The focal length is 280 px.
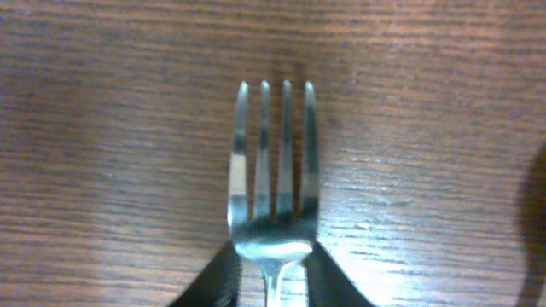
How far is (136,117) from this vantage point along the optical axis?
0.285ft

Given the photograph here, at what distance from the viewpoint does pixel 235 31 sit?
0.081 meters

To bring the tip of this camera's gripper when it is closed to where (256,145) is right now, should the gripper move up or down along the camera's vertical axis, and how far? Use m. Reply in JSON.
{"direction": "up", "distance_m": 0.037}

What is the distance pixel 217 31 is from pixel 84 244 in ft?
0.284

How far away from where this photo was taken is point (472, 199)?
3.68 inches

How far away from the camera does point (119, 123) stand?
0.087 meters

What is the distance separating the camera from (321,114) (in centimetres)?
8.7

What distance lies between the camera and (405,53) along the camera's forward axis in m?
0.082

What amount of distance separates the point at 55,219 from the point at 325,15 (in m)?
0.112

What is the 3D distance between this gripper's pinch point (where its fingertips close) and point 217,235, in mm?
19

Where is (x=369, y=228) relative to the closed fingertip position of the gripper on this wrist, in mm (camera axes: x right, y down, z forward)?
(35, -8, 1)

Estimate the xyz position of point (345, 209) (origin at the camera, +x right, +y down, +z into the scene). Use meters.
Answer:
(0.026, 0.020, 0.095)

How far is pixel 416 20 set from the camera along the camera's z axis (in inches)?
3.16

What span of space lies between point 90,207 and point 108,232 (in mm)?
11

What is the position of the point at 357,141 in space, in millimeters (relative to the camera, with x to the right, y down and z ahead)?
(28, -3, 89)

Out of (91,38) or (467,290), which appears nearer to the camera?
(91,38)

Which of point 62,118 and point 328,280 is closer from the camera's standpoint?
point 328,280

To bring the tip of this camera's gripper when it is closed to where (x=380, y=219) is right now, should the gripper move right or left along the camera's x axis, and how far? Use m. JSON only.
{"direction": "right", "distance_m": 0.038}

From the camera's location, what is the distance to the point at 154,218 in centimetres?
9.5

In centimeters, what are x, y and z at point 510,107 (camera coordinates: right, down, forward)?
(7.5, -1.4, 8.6)

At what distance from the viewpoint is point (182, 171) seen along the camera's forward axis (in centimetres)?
9.1

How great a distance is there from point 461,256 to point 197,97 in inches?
4.21

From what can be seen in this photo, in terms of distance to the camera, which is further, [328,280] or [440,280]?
[440,280]

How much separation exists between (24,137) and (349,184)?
107mm
